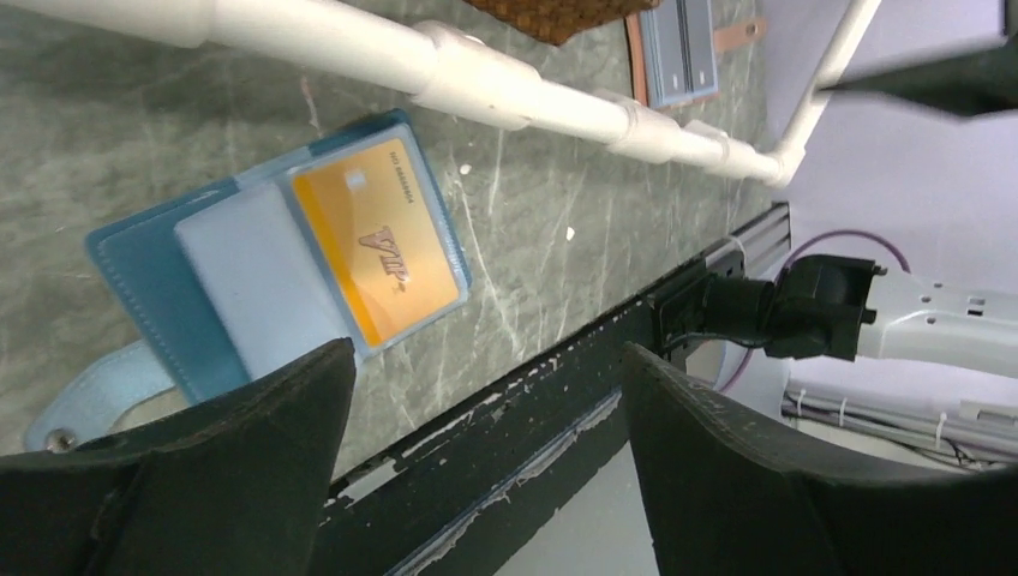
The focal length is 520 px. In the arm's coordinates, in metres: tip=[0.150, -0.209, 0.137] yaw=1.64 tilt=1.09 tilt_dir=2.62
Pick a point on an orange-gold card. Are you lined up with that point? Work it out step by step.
Orange-gold card: pixel (358, 192)
Where the gripper would land if lowered straight down: (314, 320)
Offset right in the image ≈ 0.021 m
Offset up in the image ≈ 0.056 m
Image right, in the arm's axes = (cos(yaw), sin(yaw)) = (cos(1.64), sin(1.64)) = (-0.069, 0.998)
Image up, in the arm's axes = (-sin(yaw), cos(yaw)) = (-0.998, -0.069)
Move = offset right × image right + offset up × image up = 0.021 × (-0.069, 0.998) + 0.056 × (-0.998, -0.069) = (-0.057, 0.017) m
New position = tip + move = (0.150, -0.209) + (-0.057, 0.017) = (0.093, -0.192) m
Distance to move = √((-0.057)² + 0.017²) = 0.059 m
Lined up (within 0.02 m)? 0.059 ≥ 0.02, so no
